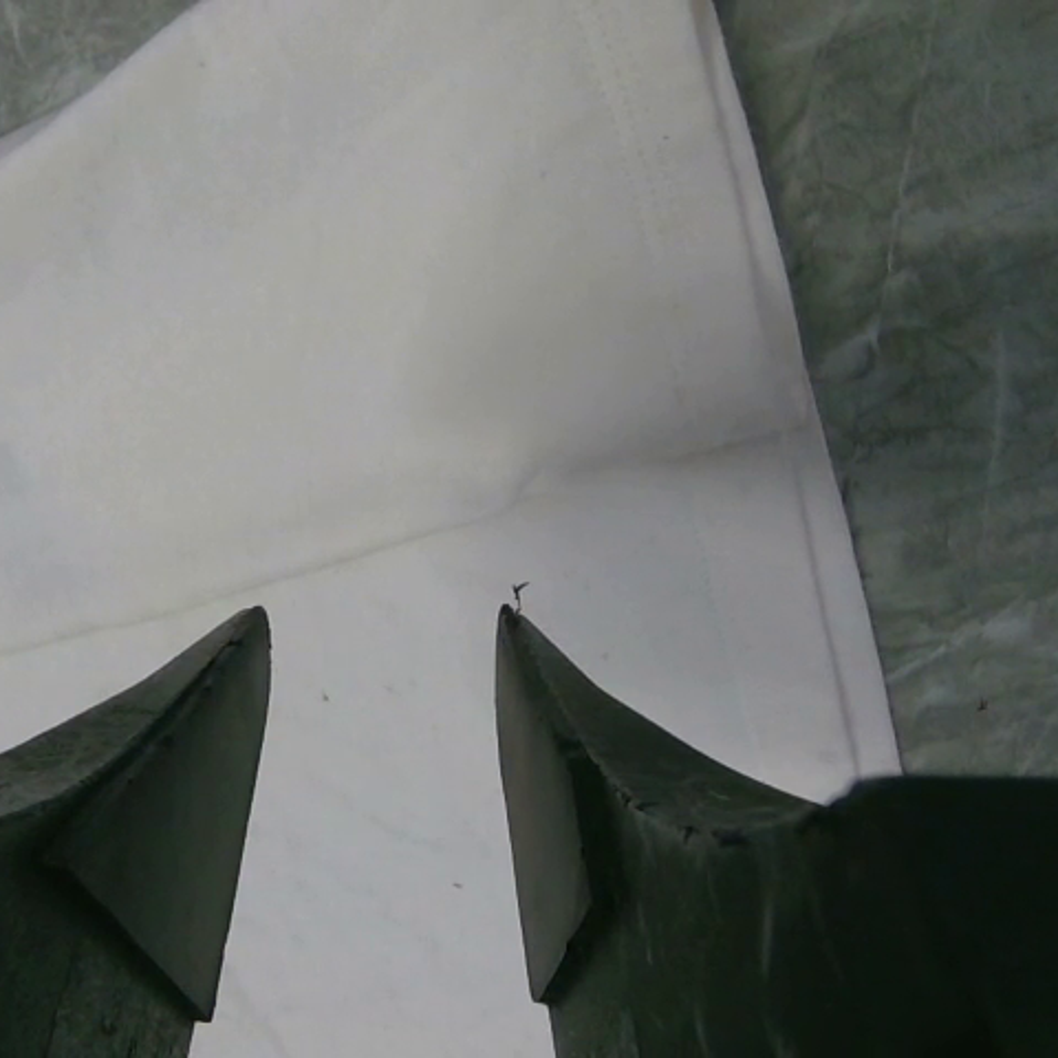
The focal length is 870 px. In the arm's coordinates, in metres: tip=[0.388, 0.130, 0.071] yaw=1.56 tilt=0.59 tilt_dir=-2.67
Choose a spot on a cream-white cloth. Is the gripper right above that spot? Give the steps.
Cream-white cloth: at (371, 318)
Where the gripper would land: (464, 518)
Gap right in the image ~ -0.021 m
Gap up in the image ~ 0.045 m
Image right, in the arm's axes = (cos(yaw), sin(yaw)) = (cos(1.56), sin(1.56)) = (0.011, 1.000)
Image up, in the arm's axes = (-sin(yaw), cos(yaw)) = (-1.000, 0.011)
Move = gap right * image right + gap up * image up = -0.021 * (0.011, 1.000) + 0.045 * (-1.000, 0.011) = (-0.045, -0.021) m
New position = tip + move = (0.388, 0.130) + (-0.045, -0.021) = (0.343, 0.109) m
Length of the move = sqrt((-0.045)**2 + (-0.021)**2) = 0.050 m
Lined up (within 0.02 m)? 0.050 >= 0.02, so no
